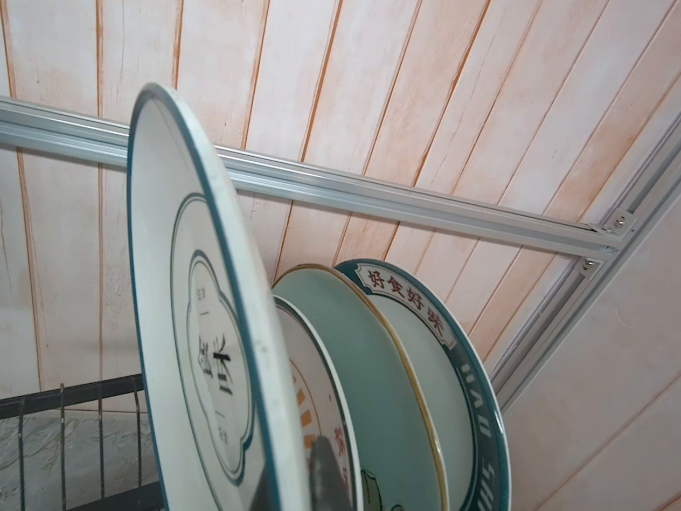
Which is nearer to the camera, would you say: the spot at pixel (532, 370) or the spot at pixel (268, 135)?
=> The spot at pixel (268, 135).
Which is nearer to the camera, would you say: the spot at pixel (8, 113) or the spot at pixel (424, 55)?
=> The spot at pixel (8, 113).
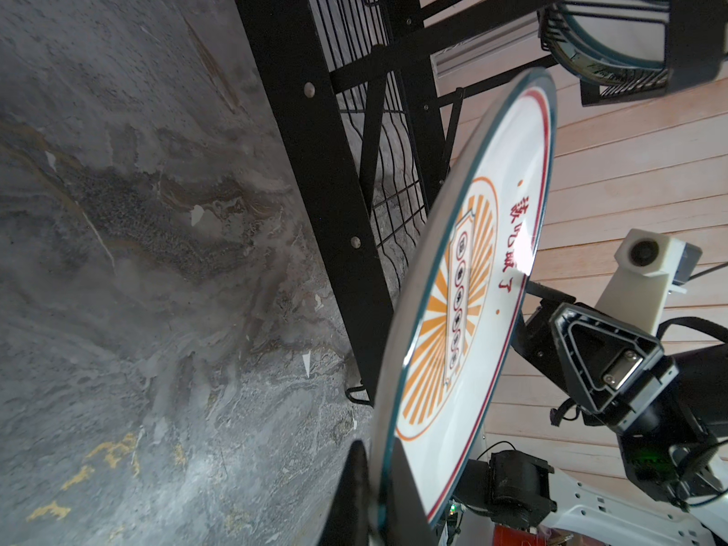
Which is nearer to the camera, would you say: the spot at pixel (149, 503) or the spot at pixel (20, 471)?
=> The spot at pixel (20, 471).
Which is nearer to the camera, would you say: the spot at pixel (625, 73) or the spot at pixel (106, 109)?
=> The spot at pixel (106, 109).
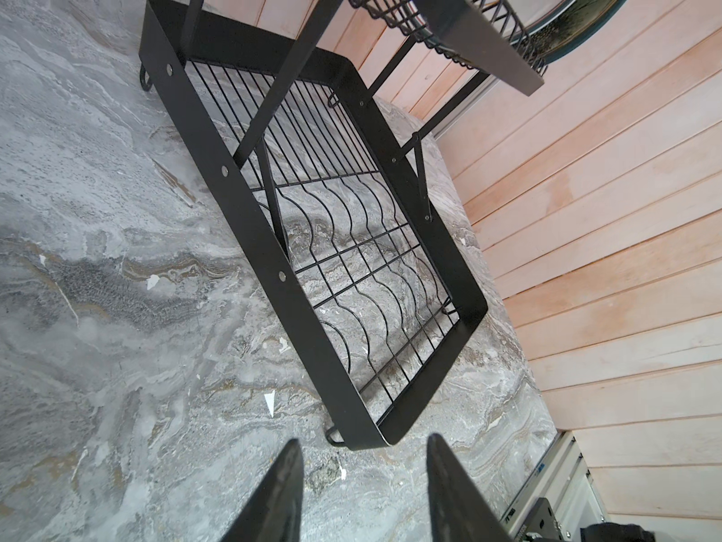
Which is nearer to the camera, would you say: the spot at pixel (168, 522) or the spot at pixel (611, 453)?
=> The spot at pixel (168, 522).
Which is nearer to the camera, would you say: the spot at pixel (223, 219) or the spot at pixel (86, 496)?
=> The spot at pixel (86, 496).
